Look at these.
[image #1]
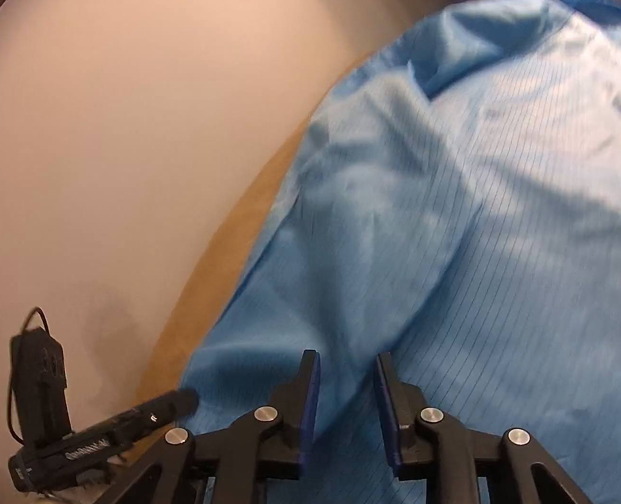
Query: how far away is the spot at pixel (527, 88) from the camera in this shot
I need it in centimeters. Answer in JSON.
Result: {"result_cm": 19.2}
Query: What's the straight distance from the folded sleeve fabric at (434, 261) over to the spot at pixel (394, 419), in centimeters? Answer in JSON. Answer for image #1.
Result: {"result_cm": 8.2}
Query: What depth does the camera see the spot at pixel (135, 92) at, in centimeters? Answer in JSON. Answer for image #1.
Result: {"result_cm": 26.4}
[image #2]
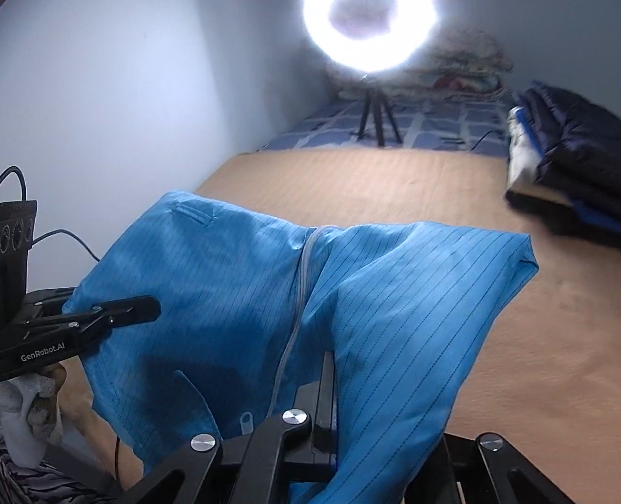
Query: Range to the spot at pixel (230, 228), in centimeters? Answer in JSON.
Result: {"result_cm": 19.7}
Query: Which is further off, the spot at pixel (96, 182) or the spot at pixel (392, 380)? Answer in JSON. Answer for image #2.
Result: {"result": "spot at pixel (96, 182)"}
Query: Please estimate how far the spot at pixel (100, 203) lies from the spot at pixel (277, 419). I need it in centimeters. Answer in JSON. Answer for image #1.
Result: {"result_cm": 32.1}
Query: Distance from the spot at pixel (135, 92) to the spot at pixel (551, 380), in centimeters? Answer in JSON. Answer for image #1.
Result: {"result_cm": 44.3}
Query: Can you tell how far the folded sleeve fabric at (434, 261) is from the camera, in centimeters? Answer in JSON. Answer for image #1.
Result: {"result_cm": 13.0}
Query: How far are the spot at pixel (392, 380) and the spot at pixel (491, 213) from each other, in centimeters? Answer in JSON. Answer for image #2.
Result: {"result_cm": 42.1}
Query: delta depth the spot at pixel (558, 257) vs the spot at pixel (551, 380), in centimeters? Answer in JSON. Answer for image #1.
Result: {"result_cm": 2.6}
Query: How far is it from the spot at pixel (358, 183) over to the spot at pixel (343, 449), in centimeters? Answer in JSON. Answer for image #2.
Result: {"result_cm": 53.4}
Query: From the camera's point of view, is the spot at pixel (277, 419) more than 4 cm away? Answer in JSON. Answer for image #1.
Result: {"result": true}
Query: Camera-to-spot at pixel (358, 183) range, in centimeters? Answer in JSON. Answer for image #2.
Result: {"result_cm": 55.9}
